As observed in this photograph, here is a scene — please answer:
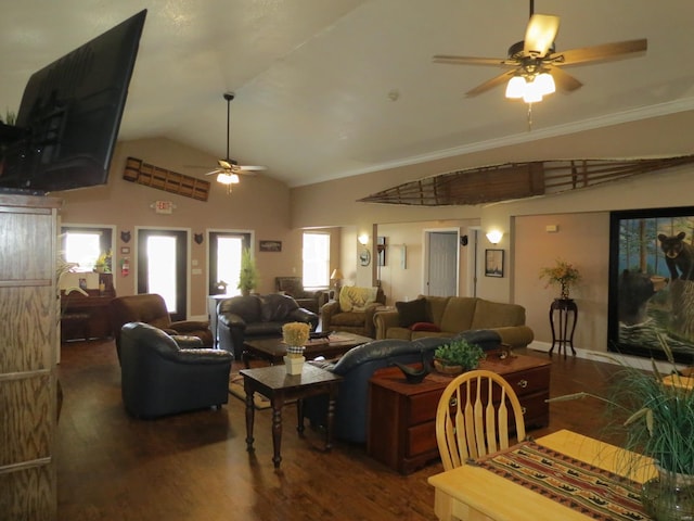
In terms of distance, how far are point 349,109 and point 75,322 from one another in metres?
5.64

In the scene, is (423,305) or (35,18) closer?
(35,18)

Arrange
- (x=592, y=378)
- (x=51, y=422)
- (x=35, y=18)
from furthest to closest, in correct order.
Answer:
1. (x=592, y=378)
2. (x=35, y=18)
3. (x=51, y=422)

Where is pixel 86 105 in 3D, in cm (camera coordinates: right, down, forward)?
(-106, -63, 191)

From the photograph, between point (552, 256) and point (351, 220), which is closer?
point (552, 256)

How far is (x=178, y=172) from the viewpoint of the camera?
9.79 m

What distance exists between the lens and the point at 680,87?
481 cm

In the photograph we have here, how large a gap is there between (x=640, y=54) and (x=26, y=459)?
198 inches

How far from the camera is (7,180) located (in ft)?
7.07

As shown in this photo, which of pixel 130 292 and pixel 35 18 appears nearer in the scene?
pixel 35 18

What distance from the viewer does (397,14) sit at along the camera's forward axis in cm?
446

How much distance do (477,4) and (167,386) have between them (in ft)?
14.3

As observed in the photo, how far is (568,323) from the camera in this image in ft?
24.2

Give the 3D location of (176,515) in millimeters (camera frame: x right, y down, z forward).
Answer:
(-994, 1480, 2744)

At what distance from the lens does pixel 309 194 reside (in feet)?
35.2

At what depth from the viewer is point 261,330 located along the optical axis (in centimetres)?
669

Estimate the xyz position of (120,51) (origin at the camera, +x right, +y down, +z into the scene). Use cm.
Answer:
(-87, -80, 181)

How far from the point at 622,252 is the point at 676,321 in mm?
1483

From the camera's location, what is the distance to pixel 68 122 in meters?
1.98

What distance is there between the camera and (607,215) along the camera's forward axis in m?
6.82

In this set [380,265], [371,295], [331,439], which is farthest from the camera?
[380,265]

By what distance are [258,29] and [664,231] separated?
5086 millimetres

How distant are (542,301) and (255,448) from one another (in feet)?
18.6
